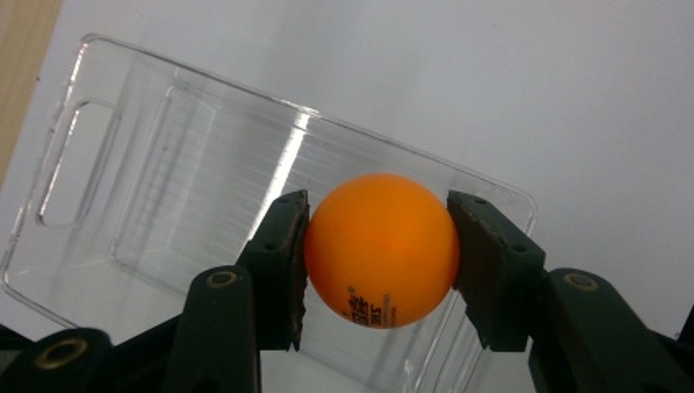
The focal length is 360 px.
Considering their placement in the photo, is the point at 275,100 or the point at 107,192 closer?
the point at 275,100

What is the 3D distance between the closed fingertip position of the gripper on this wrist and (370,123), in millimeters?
147

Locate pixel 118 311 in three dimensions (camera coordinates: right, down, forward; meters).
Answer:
(-0.182, 0.093, 0.282)

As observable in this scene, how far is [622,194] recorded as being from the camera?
0.218m

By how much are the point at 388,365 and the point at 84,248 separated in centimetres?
26.1

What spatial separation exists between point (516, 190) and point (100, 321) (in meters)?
0.332

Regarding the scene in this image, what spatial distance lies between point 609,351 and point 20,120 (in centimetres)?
44.1

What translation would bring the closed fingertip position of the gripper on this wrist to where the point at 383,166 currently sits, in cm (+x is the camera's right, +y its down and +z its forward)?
(1.6, -2.7, 13.3)

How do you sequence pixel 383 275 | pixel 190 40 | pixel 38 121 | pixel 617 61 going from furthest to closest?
1. pixel 38 121
2. pixel 190 40
3. pixel 617 61
4. pixel 383 275

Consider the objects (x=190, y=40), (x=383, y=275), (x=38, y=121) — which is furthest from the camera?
(x=38, y=121)

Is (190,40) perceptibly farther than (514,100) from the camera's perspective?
Yes

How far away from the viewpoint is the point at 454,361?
0.234 meters

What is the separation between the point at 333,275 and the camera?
0.075 meters

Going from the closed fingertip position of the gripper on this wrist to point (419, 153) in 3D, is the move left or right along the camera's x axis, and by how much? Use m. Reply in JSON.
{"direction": "right", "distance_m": 0.040}

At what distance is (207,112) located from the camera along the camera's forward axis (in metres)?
0.270

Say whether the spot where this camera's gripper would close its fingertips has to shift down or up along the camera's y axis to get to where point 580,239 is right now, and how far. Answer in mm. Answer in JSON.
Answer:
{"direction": "down", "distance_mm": 21}

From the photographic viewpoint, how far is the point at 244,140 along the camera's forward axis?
0.867ft

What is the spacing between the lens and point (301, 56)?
25.8cm

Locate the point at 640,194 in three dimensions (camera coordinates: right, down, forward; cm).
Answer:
(18.2, -0.1, 21.6)

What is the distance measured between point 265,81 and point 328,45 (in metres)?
0.053

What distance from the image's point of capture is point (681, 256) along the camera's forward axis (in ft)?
0.695

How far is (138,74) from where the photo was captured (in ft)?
0.932

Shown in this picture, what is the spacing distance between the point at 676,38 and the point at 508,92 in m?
0.100

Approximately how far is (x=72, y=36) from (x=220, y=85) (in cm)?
14.7

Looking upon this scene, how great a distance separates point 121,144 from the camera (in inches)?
11.22

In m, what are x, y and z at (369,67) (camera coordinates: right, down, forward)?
(0.017, -0.090, 0.249)
